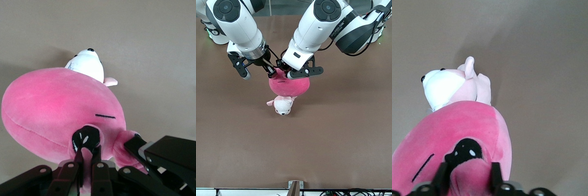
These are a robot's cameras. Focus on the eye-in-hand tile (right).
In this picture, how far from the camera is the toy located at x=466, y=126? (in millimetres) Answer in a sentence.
The toy located at x=466, y=126 sits about 168 mm away.
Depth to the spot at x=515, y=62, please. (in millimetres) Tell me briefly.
Depth: 500 mm.
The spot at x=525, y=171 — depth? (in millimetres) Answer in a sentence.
Its depth is about 585 mm.
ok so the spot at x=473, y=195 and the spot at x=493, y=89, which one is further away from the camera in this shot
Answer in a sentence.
The spot at x=493, y=89 is the more distant one.
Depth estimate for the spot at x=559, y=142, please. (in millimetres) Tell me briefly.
Close to 559 mm.
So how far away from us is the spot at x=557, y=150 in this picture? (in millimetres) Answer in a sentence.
I'd estimate 566 mm.
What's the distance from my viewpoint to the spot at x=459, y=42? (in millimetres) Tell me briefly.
Close to 488 mm.
